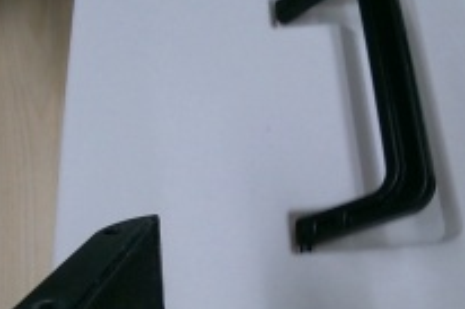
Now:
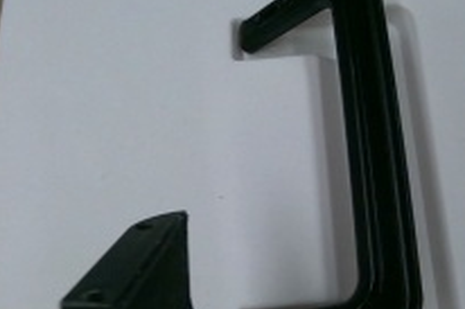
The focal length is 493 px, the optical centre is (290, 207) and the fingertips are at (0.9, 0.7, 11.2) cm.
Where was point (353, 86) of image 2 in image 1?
[376, 44]
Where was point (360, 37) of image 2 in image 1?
[379, 4]
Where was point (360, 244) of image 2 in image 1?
[386, 149]
